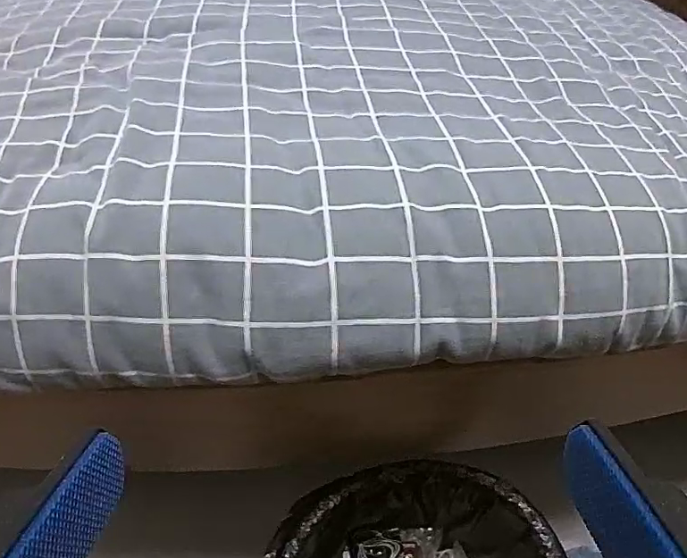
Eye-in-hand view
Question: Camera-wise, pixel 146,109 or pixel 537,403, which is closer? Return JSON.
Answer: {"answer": "pixel 146,109"}

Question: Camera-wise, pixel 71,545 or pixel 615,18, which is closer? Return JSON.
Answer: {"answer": "pixel 71,545"}

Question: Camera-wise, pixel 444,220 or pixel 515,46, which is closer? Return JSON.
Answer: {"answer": "pixel 444,220"}

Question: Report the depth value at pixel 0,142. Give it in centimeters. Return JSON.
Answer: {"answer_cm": 34.8}

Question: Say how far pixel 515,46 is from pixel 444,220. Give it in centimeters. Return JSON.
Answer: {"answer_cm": 29.2}

